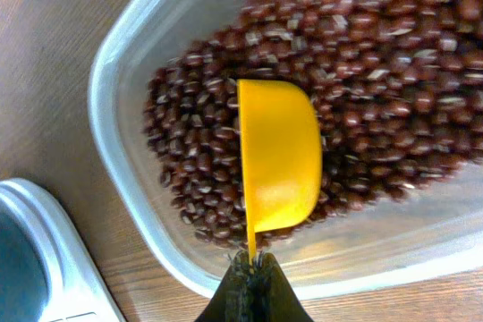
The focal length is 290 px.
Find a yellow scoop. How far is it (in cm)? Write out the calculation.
Position in the image: (281, 144)
Edge pixels: (277, 81), (285, 228)
Span in pixels = sqrt((285 - 277)^2 + (228 - 81)^2) = 147 px
Real span: about 5.5 cm
Distance = focal length * real span / span in pixels = 290 * 5.5 / 147 = 10.9 cm
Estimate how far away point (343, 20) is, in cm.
10.2
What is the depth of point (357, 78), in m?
0.10
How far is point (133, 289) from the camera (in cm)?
27.7
